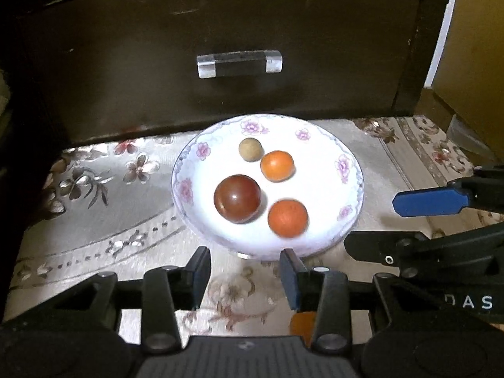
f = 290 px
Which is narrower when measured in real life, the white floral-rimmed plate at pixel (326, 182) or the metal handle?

metal handle

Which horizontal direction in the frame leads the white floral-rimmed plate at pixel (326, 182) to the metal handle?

left

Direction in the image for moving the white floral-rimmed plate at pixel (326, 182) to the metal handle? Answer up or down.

up

